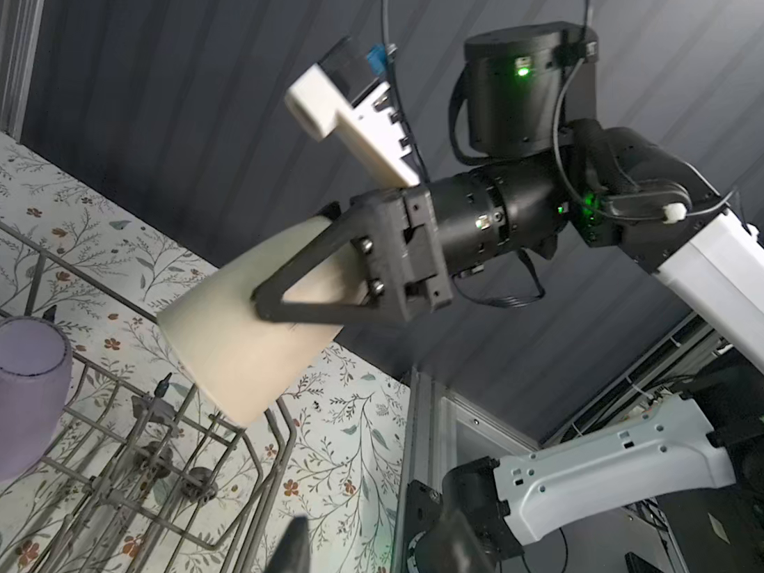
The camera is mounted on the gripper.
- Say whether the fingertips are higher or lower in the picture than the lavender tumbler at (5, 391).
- The fingertips are lower in the picture.
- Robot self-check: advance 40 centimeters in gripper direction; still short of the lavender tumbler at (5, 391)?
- No
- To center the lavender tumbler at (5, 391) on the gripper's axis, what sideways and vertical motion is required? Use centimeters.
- In gripper coordinates, pointing the fingers straight at the lavender tumbler at (5, 391) calls for a shift of 23.6 centimeters to the left and 11.2 centimeters down.
